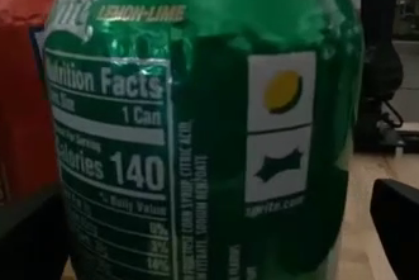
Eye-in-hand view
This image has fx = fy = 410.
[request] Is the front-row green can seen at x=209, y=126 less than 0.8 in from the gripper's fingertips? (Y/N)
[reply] N
